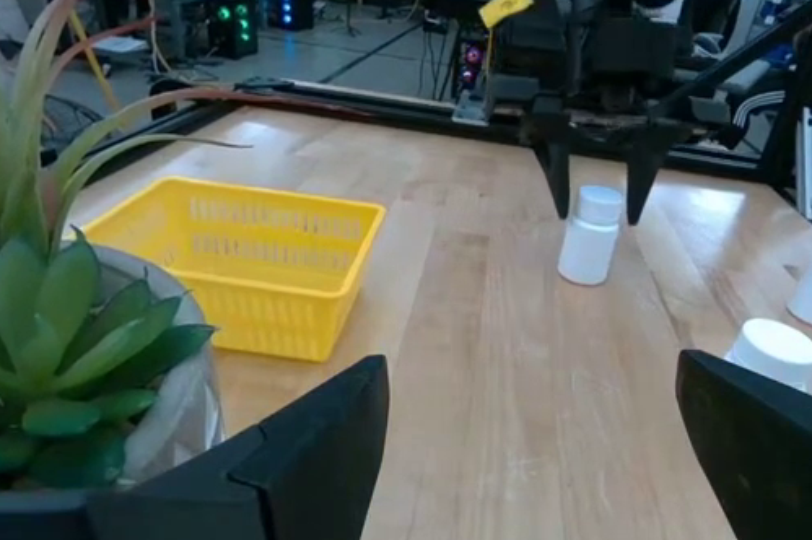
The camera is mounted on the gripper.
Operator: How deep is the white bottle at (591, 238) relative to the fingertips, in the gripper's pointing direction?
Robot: 28.6cm
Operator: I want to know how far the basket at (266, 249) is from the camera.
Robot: 36.6cm
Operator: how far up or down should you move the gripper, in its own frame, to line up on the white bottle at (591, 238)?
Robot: down: 5.2cm
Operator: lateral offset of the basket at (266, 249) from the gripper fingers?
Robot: left: 16.1cm
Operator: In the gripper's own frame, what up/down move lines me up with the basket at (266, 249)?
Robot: down: 5.2cm
